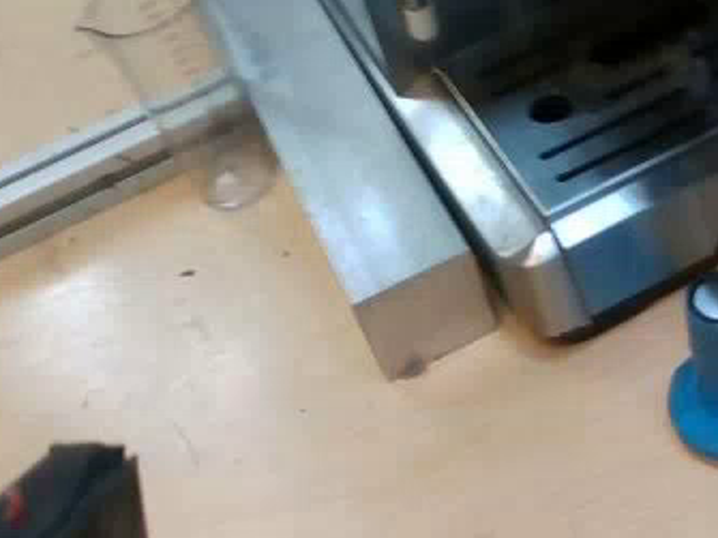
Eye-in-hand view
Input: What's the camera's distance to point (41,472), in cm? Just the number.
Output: 10.9
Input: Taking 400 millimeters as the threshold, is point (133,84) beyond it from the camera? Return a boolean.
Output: True
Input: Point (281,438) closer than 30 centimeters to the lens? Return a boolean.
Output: False
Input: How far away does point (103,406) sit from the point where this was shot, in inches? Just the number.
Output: 22.7
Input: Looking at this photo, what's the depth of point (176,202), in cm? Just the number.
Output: 65.2
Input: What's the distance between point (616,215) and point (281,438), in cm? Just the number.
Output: 16.4
